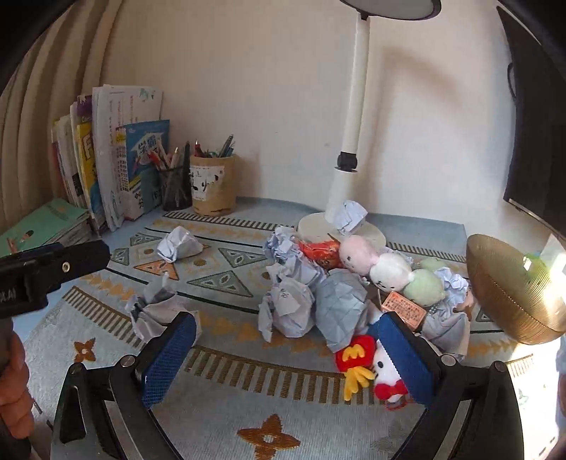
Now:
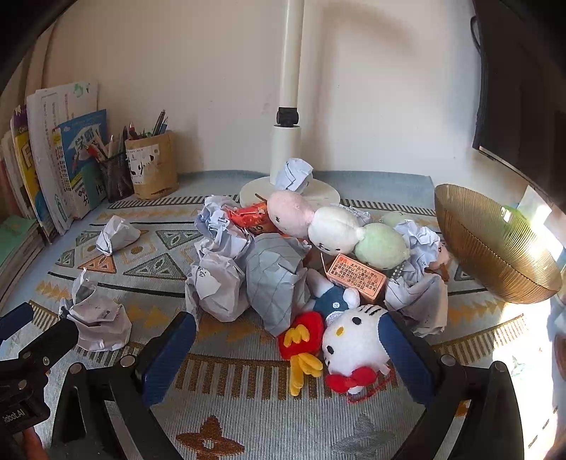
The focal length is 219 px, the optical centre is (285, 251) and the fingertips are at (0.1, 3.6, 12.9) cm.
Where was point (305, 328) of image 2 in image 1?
[361, 347]
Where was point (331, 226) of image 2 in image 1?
[392, 269]
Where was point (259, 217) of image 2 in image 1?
[329, 253]
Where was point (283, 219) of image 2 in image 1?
[354, 259]
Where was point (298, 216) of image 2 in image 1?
[366, 257]
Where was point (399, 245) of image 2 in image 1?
[439, 288]
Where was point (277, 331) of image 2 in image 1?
[337, 348]
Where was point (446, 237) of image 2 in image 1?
[472, 282]
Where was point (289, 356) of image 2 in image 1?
[345, 368]
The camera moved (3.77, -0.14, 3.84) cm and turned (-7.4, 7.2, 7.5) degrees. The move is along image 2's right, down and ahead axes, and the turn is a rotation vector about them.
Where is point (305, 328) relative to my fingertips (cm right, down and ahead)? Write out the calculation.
In image 1: (361, 347)
Lens distortion: too large to triangulate
Depth by eye ≈ 14.4 cm
Right of the camera ≈ 1.4 cm
Down from the camera ≈ 5.3 cm
From the fingertips = (right, down, depth) − fingertips = (1.4, 5.3, 14.4) − (0.1, 3.6, 12.9) = (1.3, 1.7, 1.5) cm
Between the fingers? no
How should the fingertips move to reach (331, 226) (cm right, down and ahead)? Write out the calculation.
In image 1: (392, 269)
Lens distortion: too large to triangulate
Depth by eye ≈ 14.5 cm
Right of the camera = (x − centre x) × depth / focal length = (331 − 285) × 14.5 / 219 = 3.0 cm
Down from the camera = (y − centre y) × depth / focal length = (226 − 251) × 14.5 / 219 = -1.7 cm
From the fingertips = (right, down, depth) − fingertips = (3.0, -1.7, 14.5) − (0.1, 3.6, 12.9) = (2.9, -5.3, 1.6) cm
Between the fingers? no
